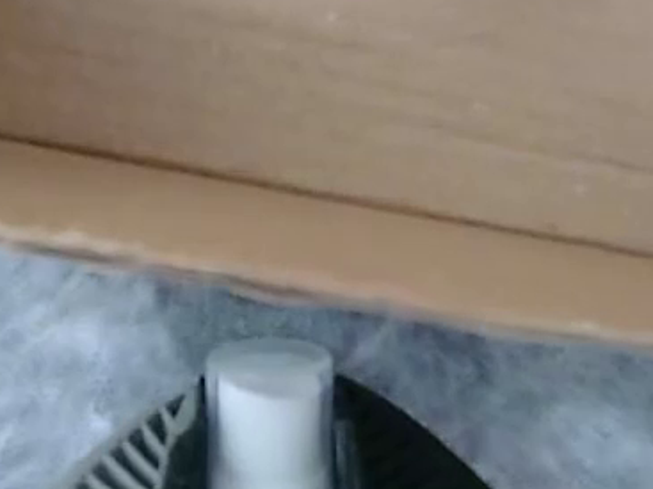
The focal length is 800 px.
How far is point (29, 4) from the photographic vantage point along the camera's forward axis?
0.359ft

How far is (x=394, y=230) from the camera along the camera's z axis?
0.109 m

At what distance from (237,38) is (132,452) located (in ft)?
0.191

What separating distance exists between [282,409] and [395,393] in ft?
0.074

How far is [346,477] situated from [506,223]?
4.3cm

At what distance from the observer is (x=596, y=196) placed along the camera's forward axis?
118mm

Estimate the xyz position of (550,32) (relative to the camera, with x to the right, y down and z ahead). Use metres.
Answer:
(0.030, -0.028, 0.112)

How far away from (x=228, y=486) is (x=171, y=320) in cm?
2.5

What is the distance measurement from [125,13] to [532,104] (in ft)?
0.186

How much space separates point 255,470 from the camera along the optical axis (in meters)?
0.109

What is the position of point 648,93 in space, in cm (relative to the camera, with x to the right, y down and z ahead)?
(4.4, -2.1, 11.4)

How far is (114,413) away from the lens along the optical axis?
121mm

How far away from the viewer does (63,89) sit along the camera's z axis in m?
0.112

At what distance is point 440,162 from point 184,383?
0.163ft

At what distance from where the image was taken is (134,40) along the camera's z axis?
111 mm

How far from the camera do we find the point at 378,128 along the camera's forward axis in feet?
0.376

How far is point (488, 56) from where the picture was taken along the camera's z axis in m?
0.113

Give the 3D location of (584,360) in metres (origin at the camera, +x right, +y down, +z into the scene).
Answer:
(0.039, 0.018, 0.121)
